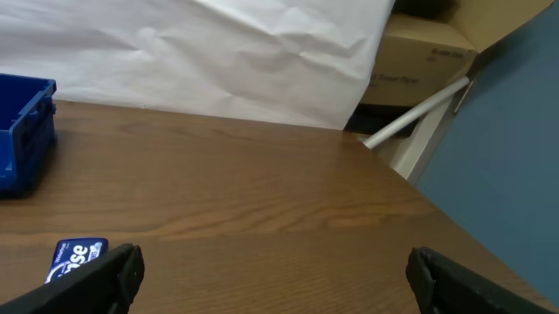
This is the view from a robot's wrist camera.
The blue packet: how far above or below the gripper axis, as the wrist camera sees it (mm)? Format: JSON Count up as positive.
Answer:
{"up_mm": -114}
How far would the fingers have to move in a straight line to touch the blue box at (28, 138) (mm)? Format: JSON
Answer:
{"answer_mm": 349}
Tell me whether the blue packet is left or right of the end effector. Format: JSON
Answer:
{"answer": "left"}
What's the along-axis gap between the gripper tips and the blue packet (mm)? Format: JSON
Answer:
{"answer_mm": 105}
